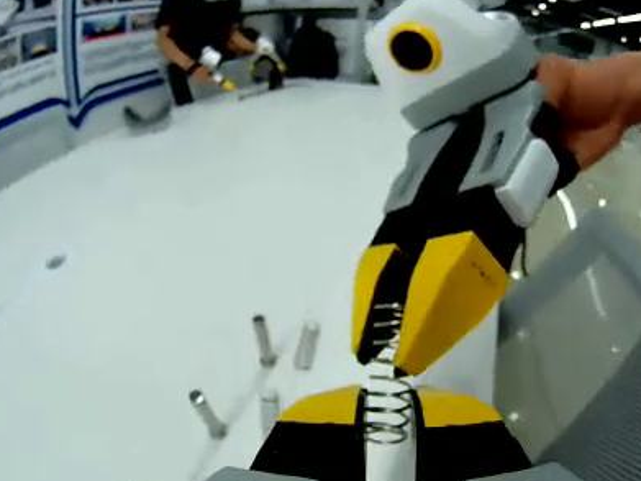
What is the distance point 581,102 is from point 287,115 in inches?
39.46

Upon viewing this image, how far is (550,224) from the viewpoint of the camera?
200.7 centimetres

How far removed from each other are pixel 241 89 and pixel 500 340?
62.21 inches

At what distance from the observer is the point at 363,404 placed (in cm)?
9.8

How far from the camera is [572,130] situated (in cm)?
16.0

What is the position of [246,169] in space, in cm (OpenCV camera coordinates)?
(-15.3, -14.1, 69.1)

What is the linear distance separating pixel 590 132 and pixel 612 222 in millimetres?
144

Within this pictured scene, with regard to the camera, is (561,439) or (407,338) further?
(561,439)

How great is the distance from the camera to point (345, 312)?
36.6cm

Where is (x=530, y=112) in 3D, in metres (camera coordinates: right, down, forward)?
(0.083, -0.052, 0.115)

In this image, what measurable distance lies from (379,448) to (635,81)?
0.32 m

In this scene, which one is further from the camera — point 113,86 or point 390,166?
point 113,86

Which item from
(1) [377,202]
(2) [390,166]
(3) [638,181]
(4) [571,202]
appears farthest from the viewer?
(3) [638,181]

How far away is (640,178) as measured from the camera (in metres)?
2.74

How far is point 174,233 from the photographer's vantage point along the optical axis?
0.49 metres

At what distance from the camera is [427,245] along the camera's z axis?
0.375 ft

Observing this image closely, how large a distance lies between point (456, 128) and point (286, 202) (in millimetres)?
435

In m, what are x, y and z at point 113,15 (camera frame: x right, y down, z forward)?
(-1.470, -1.435, 1.665)

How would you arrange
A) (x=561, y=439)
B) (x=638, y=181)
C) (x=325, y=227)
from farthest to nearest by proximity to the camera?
(x=638, y=181) → (x=325, y=227) → (x=561, y=439)

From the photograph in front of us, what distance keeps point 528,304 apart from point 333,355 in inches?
8.52

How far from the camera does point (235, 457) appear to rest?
23.1 centimetres

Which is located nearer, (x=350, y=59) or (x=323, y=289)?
(x=323, y=289)

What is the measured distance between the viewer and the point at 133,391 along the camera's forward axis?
0.897 ft
